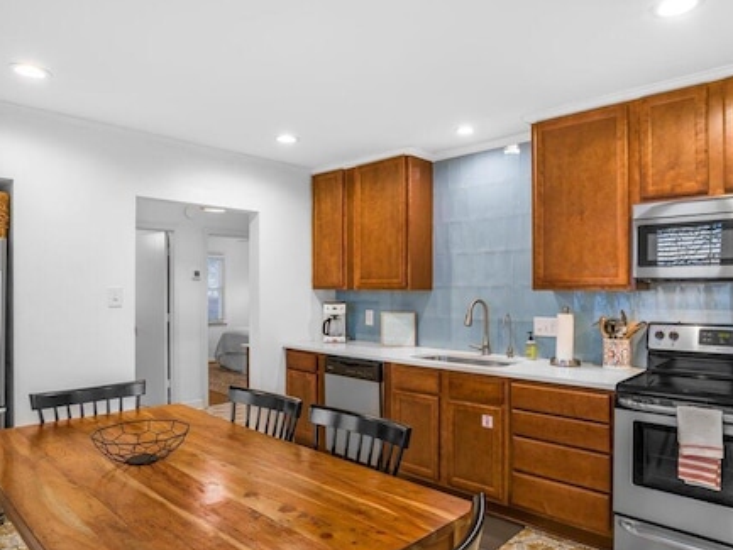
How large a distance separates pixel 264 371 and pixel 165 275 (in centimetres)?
180

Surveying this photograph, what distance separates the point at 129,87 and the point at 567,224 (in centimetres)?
253

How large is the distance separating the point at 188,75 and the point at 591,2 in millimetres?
1867

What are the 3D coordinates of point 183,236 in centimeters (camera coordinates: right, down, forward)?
(-190, -40, 562)

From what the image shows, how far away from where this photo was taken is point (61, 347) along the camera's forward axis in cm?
328

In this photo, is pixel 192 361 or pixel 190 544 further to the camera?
pixel 192 361

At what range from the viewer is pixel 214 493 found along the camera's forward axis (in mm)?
1570

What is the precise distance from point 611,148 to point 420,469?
2.28m

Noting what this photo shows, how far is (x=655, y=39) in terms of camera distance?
2326 millimetres

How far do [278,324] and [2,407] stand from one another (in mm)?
2019

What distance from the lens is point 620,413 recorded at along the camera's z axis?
2.55 metres

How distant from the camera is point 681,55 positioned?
2.47 m

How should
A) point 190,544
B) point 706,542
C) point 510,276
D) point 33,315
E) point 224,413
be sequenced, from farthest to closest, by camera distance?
point 224,413
point 510,276
point 33,315
point 706,542
point 190,544

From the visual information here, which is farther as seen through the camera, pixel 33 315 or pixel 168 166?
pixel 168 166

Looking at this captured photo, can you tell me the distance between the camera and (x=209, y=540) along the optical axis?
1.28 meters

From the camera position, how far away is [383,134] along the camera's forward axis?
376cm

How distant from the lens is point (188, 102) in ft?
10.2

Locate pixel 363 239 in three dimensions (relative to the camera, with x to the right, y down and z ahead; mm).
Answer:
(-27, -282, 4344)

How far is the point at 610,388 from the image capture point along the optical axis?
265cm

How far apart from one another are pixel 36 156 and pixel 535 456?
336cm

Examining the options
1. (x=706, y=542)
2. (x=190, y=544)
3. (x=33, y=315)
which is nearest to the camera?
(x=190, y=544)

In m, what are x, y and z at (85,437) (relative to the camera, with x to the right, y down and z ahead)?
(-1.12, 0.65, 2.13)
